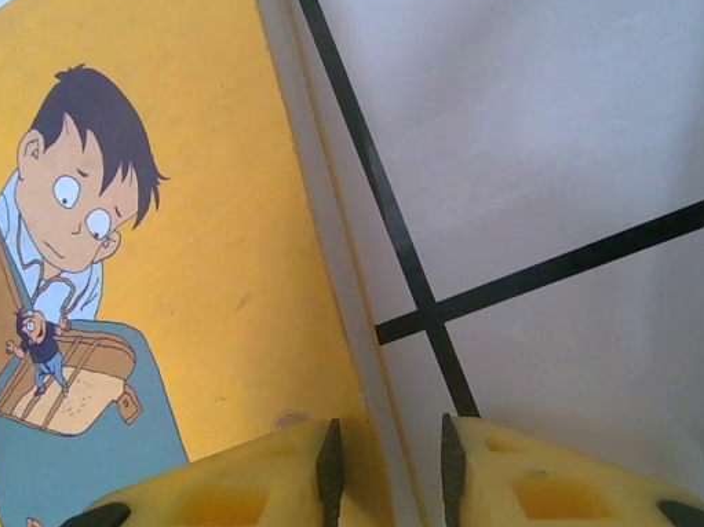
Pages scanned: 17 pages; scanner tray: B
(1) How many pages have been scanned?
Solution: 17 pages have been scanned.
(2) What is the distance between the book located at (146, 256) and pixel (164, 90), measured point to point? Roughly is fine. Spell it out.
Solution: Thirty-four millimetres.
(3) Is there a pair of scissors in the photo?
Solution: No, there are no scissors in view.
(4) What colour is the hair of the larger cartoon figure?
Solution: Dark, nearly black
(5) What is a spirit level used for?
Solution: A spirit level is used to check whether a surface is perfectly horizontal or vertical.
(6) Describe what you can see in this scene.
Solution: A yellow book with a cartoon of a worried-looking boy and a tiny man lies on the left, beside a pale surface crossed by dark lines. Two yellow gripper fingers with dark tips reach in from the bottom.
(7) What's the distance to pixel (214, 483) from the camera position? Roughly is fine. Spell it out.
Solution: Seventy-one millimetres.
